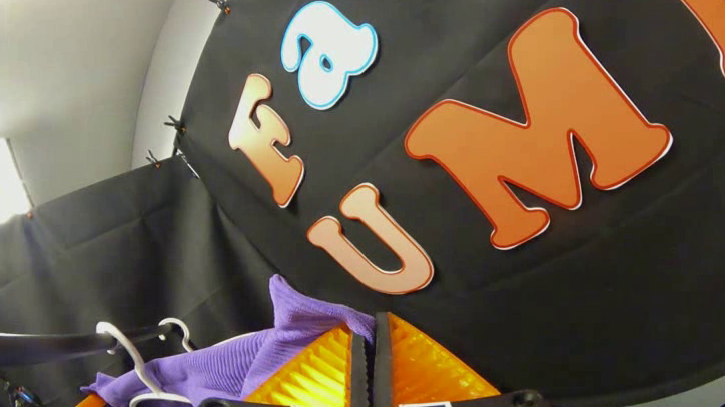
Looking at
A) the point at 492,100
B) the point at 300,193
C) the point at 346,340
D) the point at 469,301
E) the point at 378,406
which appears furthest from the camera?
the point at 300,193

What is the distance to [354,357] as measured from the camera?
10.5 centimetres

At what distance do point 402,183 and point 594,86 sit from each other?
403mm

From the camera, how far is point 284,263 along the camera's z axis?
3.285 feet

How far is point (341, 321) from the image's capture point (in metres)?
0.135

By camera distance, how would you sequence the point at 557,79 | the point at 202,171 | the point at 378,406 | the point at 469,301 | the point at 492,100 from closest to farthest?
the point at 378,406 < the point at 557,79 < the point at 492,100 < the point at 469,301 < the point at 202,171

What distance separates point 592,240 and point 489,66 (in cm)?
38.1

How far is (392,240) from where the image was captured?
0.700 meters

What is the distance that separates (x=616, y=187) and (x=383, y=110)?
44.6 centimetres

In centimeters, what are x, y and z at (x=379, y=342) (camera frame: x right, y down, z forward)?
(0.6, 6.2, 11.5)

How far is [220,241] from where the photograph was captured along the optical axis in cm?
102.5

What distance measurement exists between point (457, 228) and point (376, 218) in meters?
0.181

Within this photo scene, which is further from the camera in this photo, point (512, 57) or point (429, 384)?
point (512, 57)

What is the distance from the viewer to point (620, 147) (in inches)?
14.39

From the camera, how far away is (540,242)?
0.513m

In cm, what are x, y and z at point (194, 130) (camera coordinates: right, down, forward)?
(-59.5, -28.3, 100.0)

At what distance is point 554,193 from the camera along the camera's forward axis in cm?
45.7

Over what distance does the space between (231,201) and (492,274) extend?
0.829 metres

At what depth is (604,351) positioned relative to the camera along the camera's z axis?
0.542 metres

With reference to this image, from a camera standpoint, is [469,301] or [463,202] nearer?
[463,202]

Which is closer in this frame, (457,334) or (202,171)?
(457,334)

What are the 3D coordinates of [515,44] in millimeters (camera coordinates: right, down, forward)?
(237, -272, 396)

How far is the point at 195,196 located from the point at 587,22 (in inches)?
48.29
